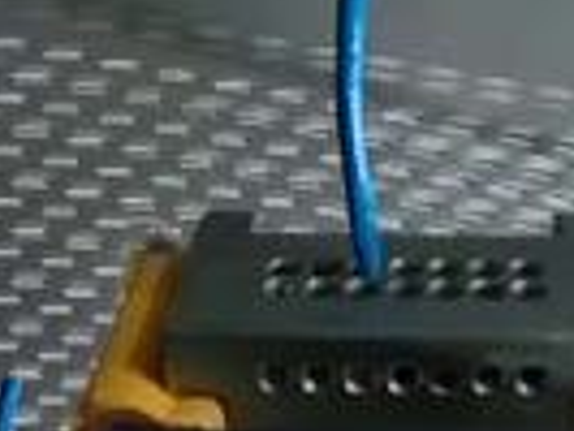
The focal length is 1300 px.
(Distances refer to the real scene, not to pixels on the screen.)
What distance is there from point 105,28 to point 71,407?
0.508ft

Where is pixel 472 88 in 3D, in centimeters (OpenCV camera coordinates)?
(6.5, -4.5, 45.4)

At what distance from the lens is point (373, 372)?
0.118 meters

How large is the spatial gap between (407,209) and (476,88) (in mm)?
52

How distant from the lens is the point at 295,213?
481 millimetres

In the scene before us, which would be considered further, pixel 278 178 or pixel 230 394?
pixel 278 178

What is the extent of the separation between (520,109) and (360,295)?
1.126ft

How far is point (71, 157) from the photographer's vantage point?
490mm

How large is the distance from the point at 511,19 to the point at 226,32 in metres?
0.100

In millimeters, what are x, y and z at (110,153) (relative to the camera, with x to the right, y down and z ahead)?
(-65, -23, 487)

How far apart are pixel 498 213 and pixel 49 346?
0.184 metres

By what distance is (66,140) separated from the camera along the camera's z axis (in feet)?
1.601

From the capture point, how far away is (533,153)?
0.457m

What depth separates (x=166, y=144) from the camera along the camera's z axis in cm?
48.1

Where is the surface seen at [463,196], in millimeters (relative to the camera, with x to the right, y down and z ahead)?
(64, -7, 467)

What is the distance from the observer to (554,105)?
450 millimetres

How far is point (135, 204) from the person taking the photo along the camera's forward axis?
0.492 metres

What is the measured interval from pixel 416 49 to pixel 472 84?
2.3cm

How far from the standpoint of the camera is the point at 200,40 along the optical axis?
1.530 feet
